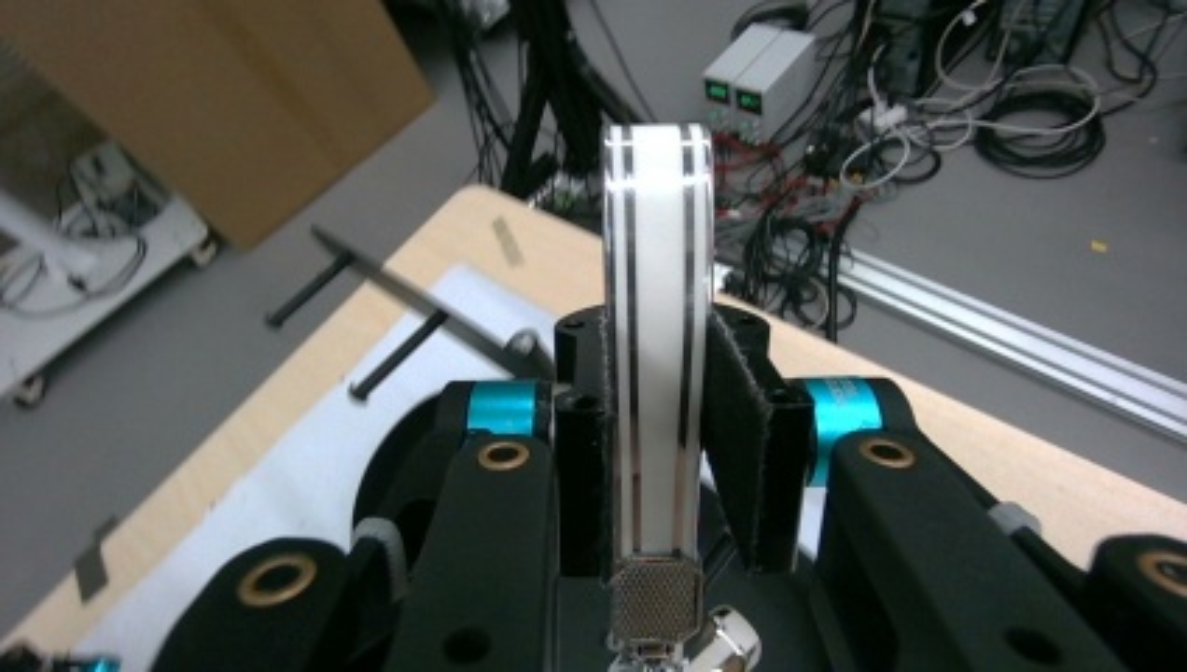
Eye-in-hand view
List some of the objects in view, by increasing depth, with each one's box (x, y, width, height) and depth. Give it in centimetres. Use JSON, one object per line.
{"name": "aluminum rail", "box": [840, 252, 347, 190], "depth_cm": 87.9}
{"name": "black cable bundle", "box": [512, 0, 90, 174], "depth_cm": 111.9}
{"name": "black cable bundle", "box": [974, 90, 132, 89], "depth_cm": 113.5}
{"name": "black cable bundle", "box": [434, 0, 78, 185], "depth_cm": 114.4}
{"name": "black cable bundle", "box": [725, 199, 134, 143], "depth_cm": 115.7}
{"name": "black cable bundle", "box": [1095, 0, 81, 115], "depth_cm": 118.2}
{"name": "black cable bundle", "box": [871, 143, 72, 42], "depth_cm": 121.4}
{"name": "white power supply", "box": [705, 25, 110, 118], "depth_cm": 127.2}
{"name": "cardboard box", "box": [0, 0, 431, 246], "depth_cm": 150.2}
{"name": "white wheeled cart", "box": [0, 196, 216, 210], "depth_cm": 160.4}

